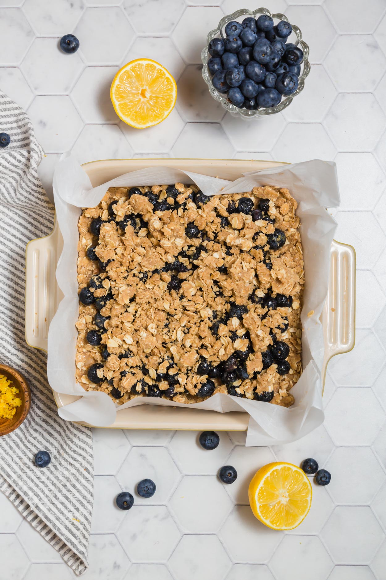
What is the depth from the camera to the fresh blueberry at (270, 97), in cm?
83.8
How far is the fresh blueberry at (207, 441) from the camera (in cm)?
88.1
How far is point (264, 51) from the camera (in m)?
0.82
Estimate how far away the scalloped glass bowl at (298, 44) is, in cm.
86.0
